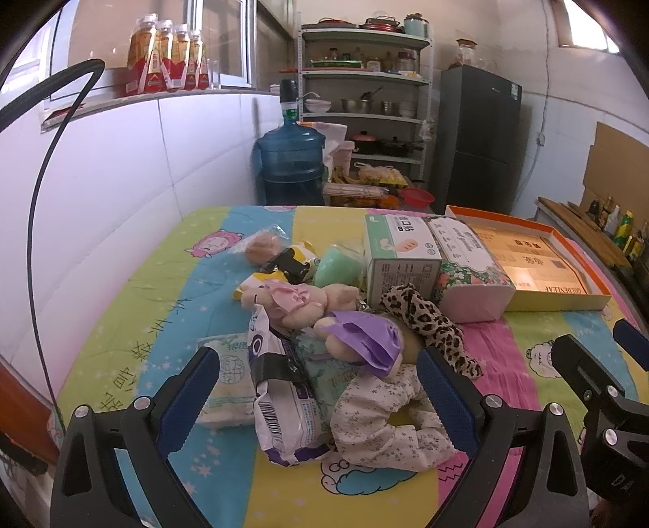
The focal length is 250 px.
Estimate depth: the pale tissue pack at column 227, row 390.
16.7 centimetres.

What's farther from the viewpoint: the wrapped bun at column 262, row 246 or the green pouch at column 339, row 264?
The wrapped bun.

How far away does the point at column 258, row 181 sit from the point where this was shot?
97.8 centimetres.

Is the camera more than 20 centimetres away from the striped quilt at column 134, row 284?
Yes.

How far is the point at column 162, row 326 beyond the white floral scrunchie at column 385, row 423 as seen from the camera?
9.7 centimetres.

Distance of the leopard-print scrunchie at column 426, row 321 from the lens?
17.8 centimetres.

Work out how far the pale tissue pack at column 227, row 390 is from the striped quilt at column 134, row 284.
24.9 centimetres.

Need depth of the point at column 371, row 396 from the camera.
13.9 centimetres.

